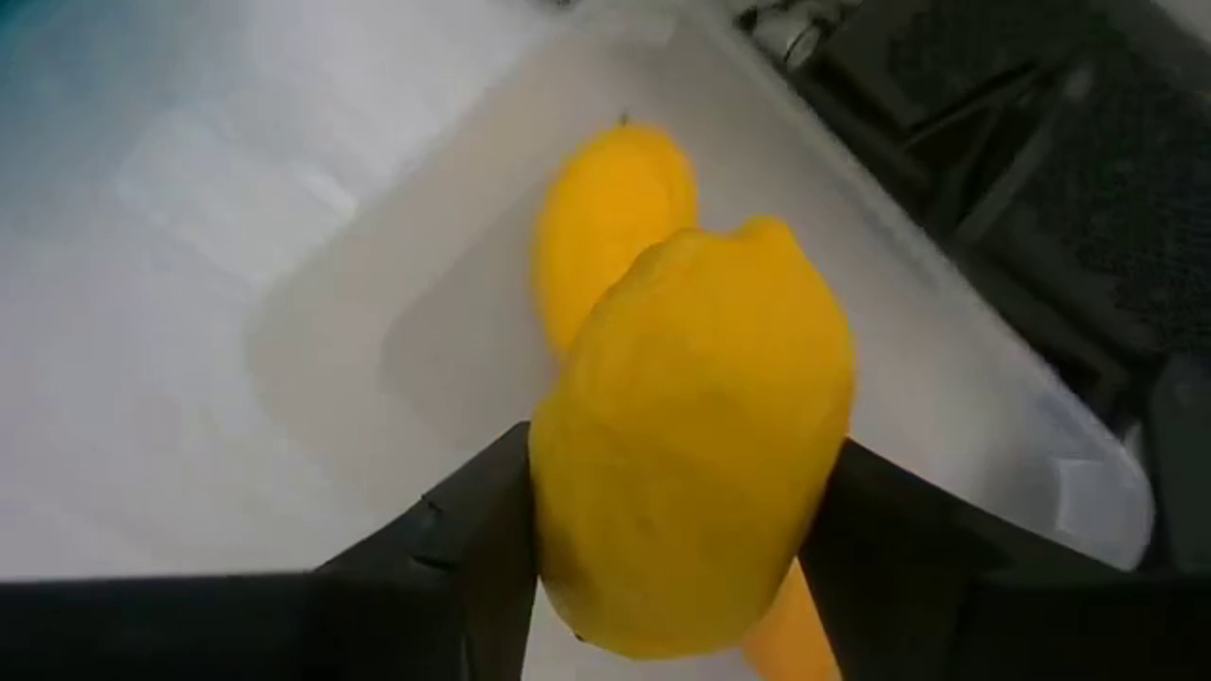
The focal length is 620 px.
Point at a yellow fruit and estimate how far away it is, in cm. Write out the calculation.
Pixel: (619, 195)
Endpoints: (533, 287), (676, 149)
Apparent size = √((676 − 533)² + (287 − 149)²) = 199 px
True size ≈ 5.1 cm
Distance = focal length × true size / apparent size = 620 × 5.1 / 199 = 15.9 cm
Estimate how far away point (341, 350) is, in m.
0.189
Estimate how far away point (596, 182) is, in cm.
15.2
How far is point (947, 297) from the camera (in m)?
0.210
